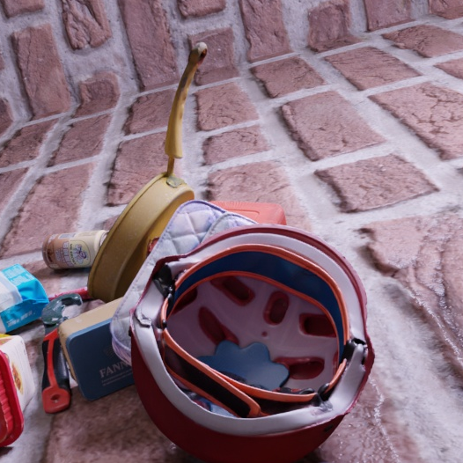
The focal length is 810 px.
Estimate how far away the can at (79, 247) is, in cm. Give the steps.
Edges: (42, 244), (104, 239)
Real size ≈ 10.1 cm
Apparent size = sqrt((104 - 42)^2 + (244 - 239)^2) = 62 px
Depth = focal length * real size / apparent size = 810 * 10.1 / 62 = 132.0 cm
